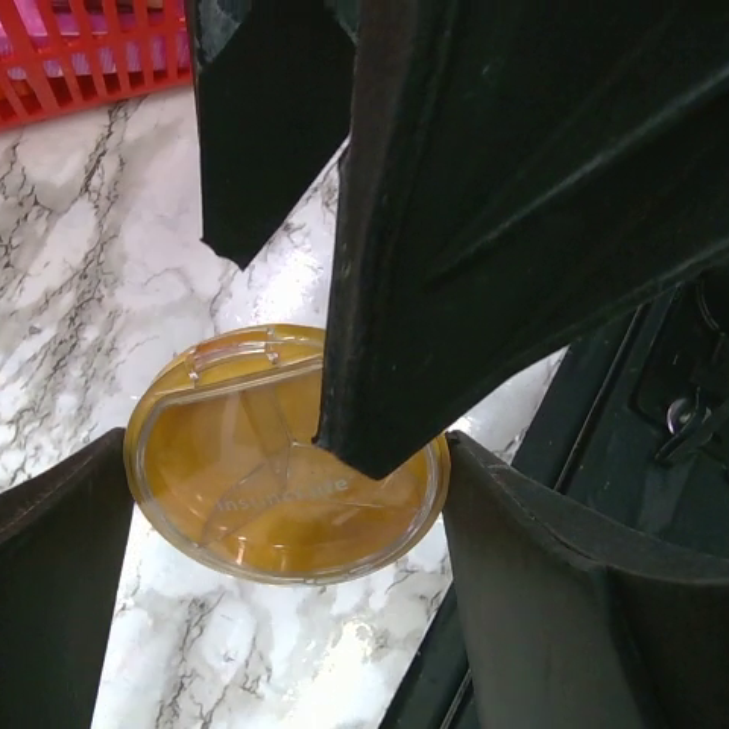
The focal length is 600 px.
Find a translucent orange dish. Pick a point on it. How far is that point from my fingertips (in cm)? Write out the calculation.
Where the fingertips would meet: pixel (289, 446), depth ~ 14.9 cm
Translucent orange dish: pixel (231, 479), depth ~ 13.5 cm
Forward = object depth - fingertip depth = 13.5 - 14.9 = -1.4 cm
Right of the fingertips ~ -1.3 cm
Down from the fingertips ~ 0.6 cm
Straight-line distance = sqrt(forward**2 + right**2 + down**2) = sqrt((-1.4)**2 + (-1.3)**2 + 0.6**2) = 2.0 cm
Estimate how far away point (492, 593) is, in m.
0.105
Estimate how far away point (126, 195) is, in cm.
35.9
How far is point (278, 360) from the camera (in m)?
0.119
